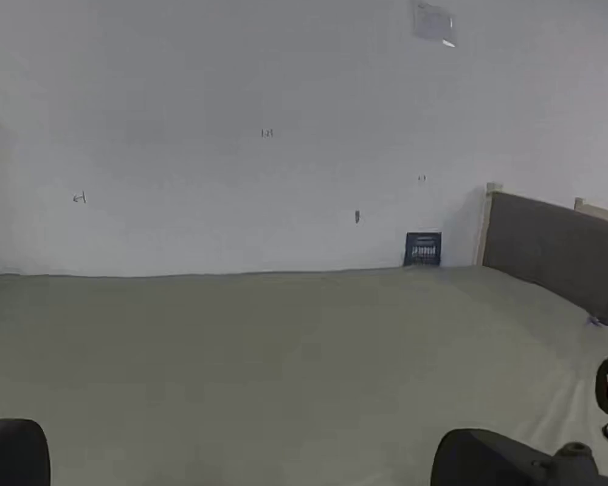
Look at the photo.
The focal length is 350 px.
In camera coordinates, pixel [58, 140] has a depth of 36.2 in.
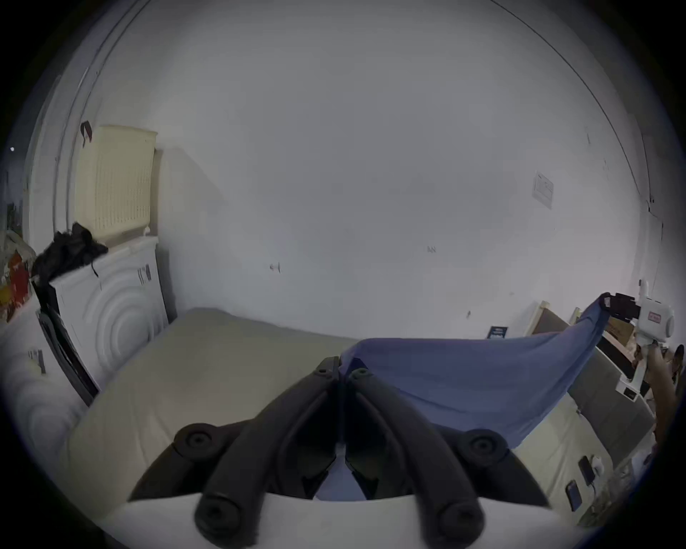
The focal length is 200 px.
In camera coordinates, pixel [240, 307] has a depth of 36.4 in.
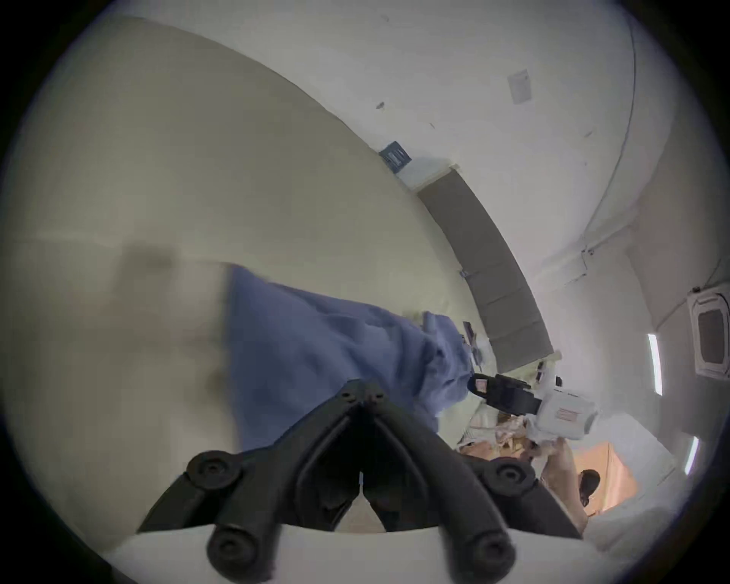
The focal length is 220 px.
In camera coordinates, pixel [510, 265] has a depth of 34.2 in.
